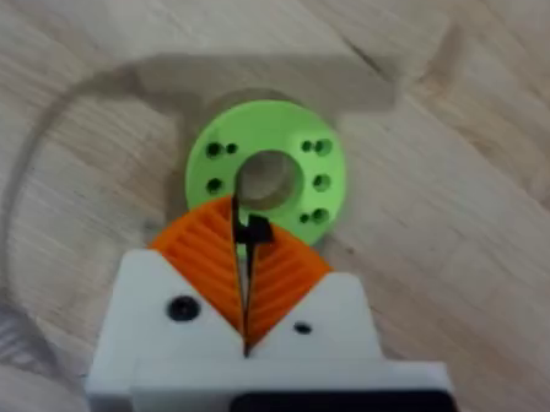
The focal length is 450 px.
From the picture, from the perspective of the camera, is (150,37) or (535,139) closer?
(150,37)

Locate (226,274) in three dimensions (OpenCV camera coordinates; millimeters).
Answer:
(-18, 25, 162)

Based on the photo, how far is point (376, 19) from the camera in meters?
0.25

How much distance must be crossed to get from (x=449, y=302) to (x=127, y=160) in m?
0.22

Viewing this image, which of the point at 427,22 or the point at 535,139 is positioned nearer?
the point at 427,22

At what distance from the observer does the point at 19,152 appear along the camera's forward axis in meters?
0.23

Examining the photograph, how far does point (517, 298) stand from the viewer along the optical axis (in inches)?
12.34

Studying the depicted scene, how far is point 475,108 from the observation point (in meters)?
0.27

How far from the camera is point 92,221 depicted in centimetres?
24.1

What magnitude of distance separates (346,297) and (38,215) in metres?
0.17

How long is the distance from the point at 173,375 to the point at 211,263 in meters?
0.06

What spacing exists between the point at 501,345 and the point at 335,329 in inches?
9.22

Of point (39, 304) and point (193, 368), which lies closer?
point (193, 368)

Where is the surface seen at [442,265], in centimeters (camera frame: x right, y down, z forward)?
(10.5, 3.8, 29.5)

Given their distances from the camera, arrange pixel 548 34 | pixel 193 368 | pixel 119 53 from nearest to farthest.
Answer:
pixel 193 368 < pixel 119 53 < pixel 548 34

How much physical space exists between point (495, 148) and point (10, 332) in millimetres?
306

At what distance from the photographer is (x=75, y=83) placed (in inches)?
8.77

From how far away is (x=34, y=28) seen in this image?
213 millimetres

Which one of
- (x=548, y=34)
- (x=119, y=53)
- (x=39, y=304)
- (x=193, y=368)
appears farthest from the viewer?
(x=548, y=34)

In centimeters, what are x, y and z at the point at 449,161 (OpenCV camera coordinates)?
(10.4, -2.7, 27.9)

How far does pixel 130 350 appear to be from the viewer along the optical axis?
0.402ft

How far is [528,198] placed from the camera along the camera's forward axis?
29.6 centimetres
